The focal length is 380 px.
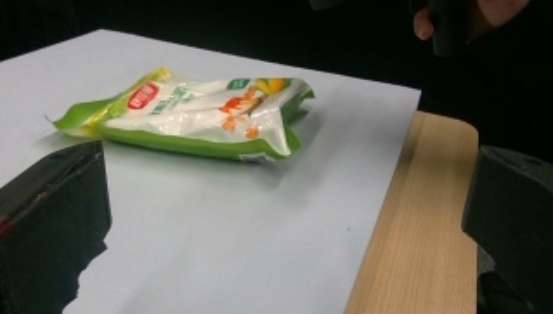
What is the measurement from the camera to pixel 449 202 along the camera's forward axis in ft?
1.053

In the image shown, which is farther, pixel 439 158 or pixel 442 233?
pixel 439 158

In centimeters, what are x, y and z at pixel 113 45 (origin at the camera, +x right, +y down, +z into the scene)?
(-24.4, -16.6, 54.2)

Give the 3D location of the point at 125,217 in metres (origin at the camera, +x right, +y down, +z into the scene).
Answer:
(-0.103, 0.041, 0.251)

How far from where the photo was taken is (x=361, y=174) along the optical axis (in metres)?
0.309

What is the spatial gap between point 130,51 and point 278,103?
32.3cm

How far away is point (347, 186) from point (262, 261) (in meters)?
0.100

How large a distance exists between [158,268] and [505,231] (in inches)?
7.35

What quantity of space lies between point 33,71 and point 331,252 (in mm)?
431

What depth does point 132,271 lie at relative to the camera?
0.706 feet

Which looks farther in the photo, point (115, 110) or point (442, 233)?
point (115, 110)

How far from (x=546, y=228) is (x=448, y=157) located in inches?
12.76

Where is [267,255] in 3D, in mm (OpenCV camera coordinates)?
(-6, 60, 233)

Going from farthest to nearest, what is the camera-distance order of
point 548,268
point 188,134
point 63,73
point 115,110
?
point 63,73, point 115,110, point 188,134, point 548,268

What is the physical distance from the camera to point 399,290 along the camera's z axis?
24.5cm

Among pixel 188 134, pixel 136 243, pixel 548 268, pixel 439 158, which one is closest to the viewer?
pixel 548 268

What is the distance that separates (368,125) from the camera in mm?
376

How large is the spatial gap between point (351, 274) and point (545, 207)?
164mm

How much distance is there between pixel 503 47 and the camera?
0.914 feet

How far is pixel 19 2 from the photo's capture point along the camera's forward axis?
1.698 meters

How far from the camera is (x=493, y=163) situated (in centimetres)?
8.5

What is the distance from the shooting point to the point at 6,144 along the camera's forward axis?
314 millimetres

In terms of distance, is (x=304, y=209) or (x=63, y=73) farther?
(x=63, y=73)
